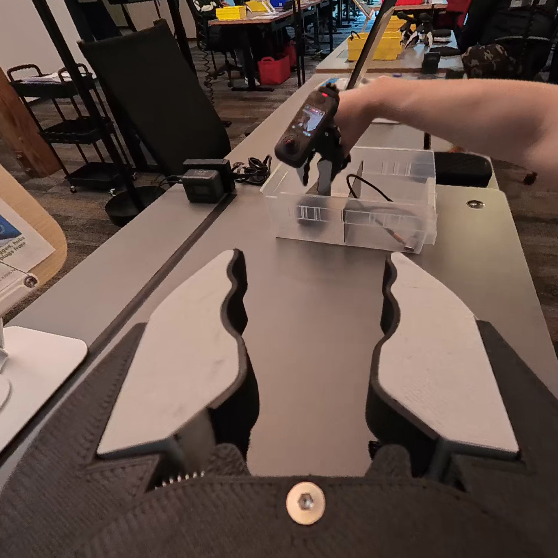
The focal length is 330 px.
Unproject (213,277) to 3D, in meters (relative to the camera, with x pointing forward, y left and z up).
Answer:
(0.111, 0.020, 0.001)

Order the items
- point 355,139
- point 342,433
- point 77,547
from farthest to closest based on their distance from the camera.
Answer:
point 355,139
point 342,433
point 77,547

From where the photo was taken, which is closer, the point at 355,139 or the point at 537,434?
the point at 537,434

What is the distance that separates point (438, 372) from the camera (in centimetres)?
7.2

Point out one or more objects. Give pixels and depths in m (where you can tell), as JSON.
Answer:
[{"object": "grey table", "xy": [306, 371], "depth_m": 0.407}, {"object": "black power adapter", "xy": [207, 181], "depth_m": 0.710}, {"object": "clear plastic box", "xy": [352, 223]}, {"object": "black USB cable", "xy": [369, 185]}, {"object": "coiled cord", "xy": [253, 166]}]

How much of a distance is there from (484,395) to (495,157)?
1.500ft

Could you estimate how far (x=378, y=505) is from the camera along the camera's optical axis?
1.91 inches

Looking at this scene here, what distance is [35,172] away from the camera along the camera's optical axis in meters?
2.751

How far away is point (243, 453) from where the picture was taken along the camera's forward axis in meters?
0.337

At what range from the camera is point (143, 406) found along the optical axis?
0.073 metres

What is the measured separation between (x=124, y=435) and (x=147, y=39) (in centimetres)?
122.3

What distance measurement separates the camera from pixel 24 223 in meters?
0.390

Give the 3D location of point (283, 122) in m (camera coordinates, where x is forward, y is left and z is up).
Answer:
(1.193, -0.028, 0.575)

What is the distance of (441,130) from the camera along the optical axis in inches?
16.84

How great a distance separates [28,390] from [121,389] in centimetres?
46.3

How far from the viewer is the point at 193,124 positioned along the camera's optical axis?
3.671ft

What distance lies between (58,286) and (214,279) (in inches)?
23.29

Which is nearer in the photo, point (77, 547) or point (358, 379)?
point (77, 547)
